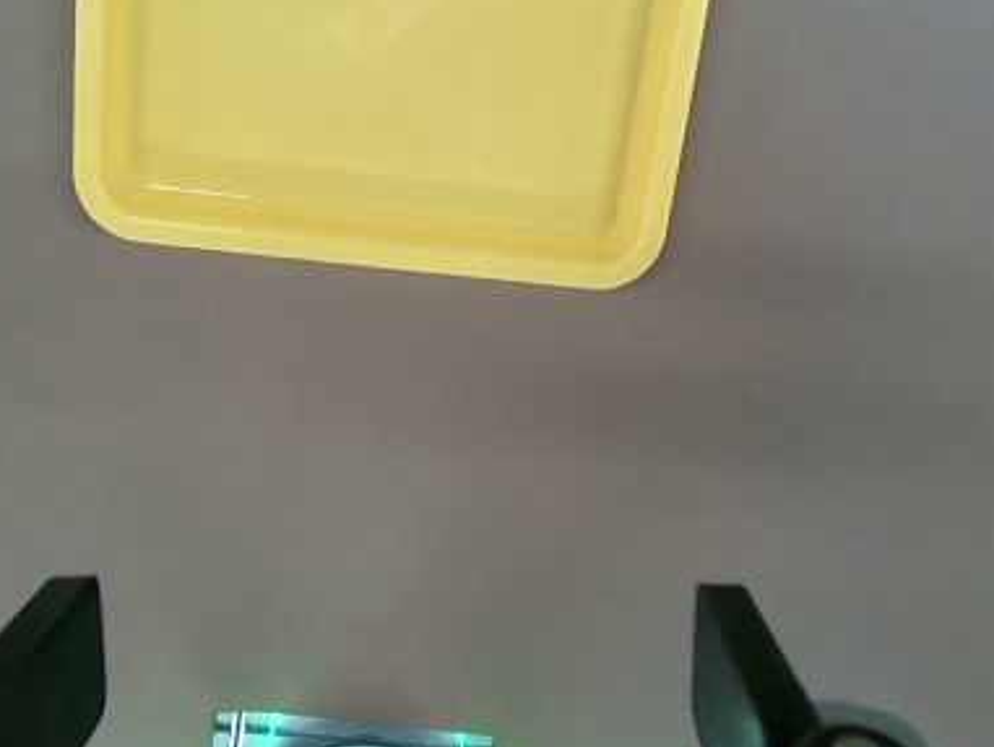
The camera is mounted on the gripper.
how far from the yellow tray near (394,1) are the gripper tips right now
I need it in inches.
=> 17.4 inches.
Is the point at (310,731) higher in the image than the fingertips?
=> No.
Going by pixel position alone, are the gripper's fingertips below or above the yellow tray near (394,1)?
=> Below.
